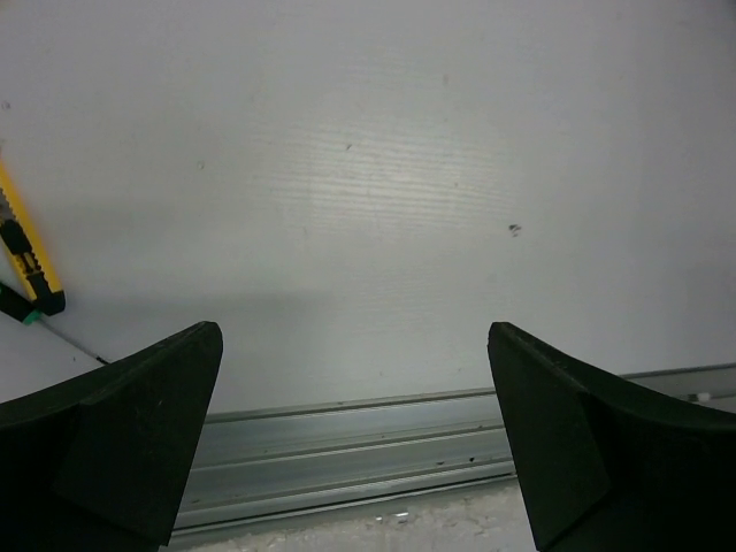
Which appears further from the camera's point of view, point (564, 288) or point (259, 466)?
point (564, 288)

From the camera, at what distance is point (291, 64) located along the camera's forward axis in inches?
9.89

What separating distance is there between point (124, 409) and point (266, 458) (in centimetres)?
21.1

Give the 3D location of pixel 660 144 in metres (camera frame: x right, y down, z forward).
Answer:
(0.221, -0.105, 0.339)

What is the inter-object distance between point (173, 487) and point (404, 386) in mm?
205

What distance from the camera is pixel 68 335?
23.8 cm

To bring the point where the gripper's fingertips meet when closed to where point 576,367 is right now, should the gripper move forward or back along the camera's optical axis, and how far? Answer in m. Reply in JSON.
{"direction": "back", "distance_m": 0.048}

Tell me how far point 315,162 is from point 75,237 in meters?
0.134

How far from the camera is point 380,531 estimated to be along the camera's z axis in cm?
31.1

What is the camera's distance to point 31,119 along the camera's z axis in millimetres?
218

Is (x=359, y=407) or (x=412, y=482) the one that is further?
(x=412, y=482)

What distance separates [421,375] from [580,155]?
0.193m

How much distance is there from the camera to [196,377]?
13.0cm

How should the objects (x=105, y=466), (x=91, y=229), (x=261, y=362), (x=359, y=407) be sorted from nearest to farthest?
1. (x=105, y=466)
2. (x=91, y=229)
3. (x=261, y=362)
4. (x=359, y=407)

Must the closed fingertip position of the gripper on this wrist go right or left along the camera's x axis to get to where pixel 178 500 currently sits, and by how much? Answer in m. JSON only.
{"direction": "left", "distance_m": 0.046}

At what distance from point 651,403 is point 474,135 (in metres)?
0.244

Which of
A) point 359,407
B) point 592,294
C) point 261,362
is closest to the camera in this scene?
point 261,362

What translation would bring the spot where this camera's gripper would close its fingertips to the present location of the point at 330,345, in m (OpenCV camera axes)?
(-0.020, 0.024, 0.135)

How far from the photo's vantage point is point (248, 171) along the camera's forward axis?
0.253 meters

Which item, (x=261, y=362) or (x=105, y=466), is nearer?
(x=105, y=466)

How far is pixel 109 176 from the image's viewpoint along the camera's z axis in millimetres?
233

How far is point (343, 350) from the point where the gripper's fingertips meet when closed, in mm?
141

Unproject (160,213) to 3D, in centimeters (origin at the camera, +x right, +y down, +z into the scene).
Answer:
(-11.4, -3.7, 24.3)

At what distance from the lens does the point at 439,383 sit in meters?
0.313

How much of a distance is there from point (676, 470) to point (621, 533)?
25mm

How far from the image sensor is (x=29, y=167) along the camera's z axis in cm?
22.1

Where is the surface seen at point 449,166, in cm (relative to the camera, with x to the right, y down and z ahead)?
(5.0, -7.5, 29.0)
